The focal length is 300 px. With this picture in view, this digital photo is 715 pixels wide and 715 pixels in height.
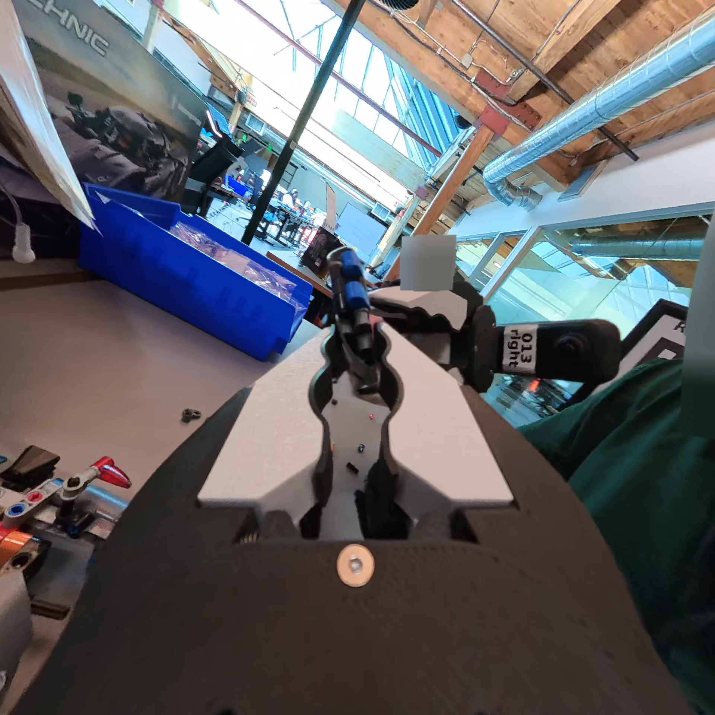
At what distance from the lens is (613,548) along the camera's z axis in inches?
11.11

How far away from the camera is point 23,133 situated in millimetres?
135

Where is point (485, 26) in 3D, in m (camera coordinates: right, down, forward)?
(1.093, -2.835, 2.570)

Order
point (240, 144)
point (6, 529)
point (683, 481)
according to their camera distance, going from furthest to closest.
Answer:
point (240, 144)
point (683, 481)
point (6, 529)

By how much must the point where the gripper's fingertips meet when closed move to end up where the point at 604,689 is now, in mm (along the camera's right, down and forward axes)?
(31, 57, -114)

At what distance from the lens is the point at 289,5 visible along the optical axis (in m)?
4.196

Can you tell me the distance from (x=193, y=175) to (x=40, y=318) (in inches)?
88.98

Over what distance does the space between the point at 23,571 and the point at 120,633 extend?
5.95 inches

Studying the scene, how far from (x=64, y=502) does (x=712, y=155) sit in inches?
146.50

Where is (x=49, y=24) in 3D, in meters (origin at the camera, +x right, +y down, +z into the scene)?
(-0.270, -0.292, 0.263)

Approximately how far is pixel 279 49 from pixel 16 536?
22.750ft

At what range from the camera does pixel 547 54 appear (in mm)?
2649

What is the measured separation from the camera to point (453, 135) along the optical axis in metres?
4.651

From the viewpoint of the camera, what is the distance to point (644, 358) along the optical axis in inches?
24.83

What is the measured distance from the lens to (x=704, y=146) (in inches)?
89.83

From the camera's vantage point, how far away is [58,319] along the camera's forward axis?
0.294 metres

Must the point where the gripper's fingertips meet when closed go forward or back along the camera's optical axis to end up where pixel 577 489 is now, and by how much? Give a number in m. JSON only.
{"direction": "forward", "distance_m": 0.184}

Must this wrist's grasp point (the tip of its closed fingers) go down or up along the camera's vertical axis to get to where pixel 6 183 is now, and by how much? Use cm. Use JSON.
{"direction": "up", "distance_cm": 15.2}

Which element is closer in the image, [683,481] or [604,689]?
[604,689]

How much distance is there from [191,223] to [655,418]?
72.7 centimetres

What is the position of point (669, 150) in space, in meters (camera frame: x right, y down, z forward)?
(2.686, -1.784, 2.586)

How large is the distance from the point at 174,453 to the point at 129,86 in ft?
1.640

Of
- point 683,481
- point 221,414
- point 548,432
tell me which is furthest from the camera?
point 548,432

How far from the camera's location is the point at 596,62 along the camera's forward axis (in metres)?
2.753

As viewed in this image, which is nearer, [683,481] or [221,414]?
[221,414]

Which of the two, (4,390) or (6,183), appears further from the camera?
(6,183)

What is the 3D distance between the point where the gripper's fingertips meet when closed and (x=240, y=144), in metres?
3.794
